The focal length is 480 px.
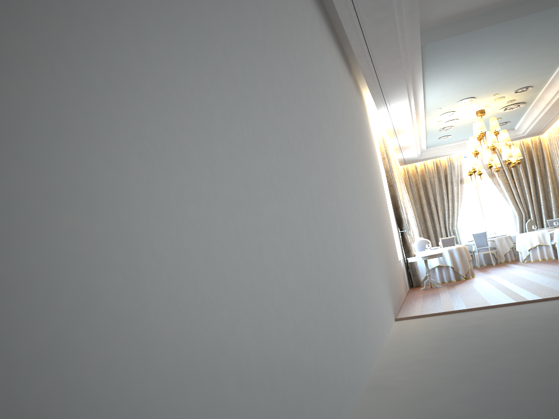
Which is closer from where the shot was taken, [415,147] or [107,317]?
[107,317]

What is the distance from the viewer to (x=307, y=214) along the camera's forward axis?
3260 millimetres

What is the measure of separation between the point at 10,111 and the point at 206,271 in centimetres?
85

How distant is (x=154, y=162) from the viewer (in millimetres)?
1480

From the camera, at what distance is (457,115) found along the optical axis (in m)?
13.3

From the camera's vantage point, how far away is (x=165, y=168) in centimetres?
154

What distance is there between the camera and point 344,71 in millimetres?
7553

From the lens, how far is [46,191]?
103 cm

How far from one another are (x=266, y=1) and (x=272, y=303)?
220 cm

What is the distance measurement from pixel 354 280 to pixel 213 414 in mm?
3150

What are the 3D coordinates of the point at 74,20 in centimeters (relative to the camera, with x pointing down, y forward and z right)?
(-48, 124, -53)

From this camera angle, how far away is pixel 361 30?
6724mm

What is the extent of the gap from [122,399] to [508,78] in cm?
1165

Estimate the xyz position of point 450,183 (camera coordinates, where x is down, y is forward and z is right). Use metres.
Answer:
(-0.95, 17.73, 6.27)

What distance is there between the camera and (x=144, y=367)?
1224mm

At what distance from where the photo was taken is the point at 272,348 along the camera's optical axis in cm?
212

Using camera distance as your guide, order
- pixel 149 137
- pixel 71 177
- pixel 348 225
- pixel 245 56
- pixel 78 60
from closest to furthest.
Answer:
pixel 71 177 < pixel 78 60 < pixel 149 137 < pixel 245 56 < pixel 348 225

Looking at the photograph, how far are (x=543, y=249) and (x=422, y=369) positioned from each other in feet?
37.4

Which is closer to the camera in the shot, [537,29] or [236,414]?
[236,414]

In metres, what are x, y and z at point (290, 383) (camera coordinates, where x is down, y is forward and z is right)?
(0.81, 2.25, 0.05)

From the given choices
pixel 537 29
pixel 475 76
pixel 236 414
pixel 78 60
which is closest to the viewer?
pixel 78 60

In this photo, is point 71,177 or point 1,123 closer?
point 1,123

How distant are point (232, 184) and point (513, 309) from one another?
18.7 ft
